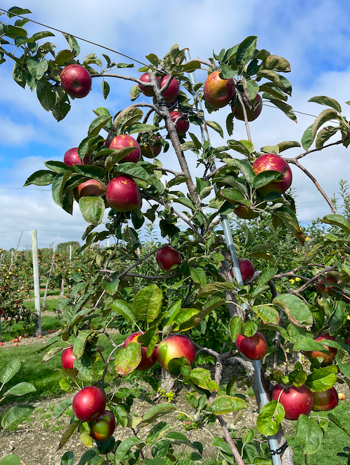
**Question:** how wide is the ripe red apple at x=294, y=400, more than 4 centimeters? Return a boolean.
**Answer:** true

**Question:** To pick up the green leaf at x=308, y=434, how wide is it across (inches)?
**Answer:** 2.1 inches

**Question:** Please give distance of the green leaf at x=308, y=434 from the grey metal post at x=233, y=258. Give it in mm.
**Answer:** 388 millimeters

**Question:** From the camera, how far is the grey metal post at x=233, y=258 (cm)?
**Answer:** 90.9 centimeters

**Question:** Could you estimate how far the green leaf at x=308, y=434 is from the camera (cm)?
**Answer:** 70.9 centimeters

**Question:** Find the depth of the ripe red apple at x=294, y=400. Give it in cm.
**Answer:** 76.9 centimeters

